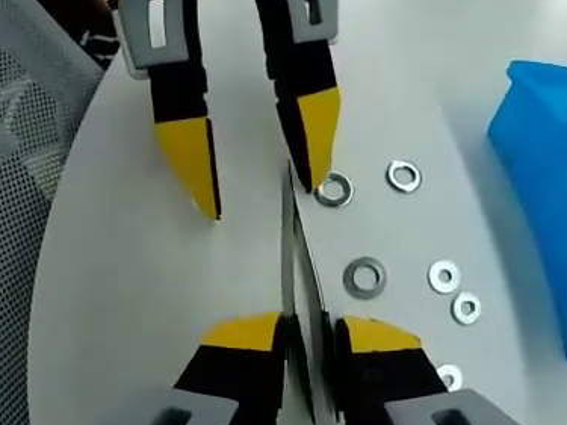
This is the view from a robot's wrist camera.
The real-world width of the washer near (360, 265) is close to 1.9 cm.
